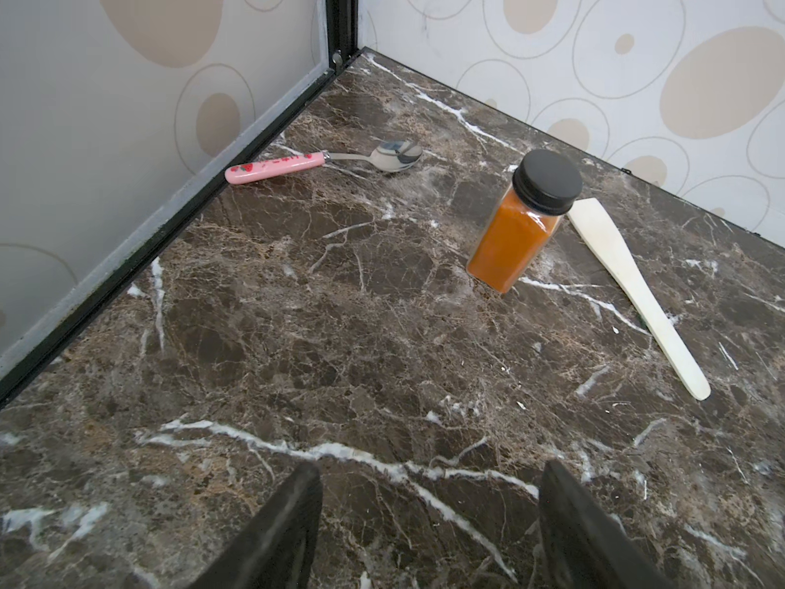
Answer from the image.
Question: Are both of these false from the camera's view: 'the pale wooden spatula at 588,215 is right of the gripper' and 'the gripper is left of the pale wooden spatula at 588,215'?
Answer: no

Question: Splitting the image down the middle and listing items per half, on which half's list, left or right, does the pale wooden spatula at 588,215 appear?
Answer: right

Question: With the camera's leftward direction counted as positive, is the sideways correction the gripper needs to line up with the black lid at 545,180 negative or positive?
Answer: negative

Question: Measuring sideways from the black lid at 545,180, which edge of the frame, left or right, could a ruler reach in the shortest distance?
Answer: right

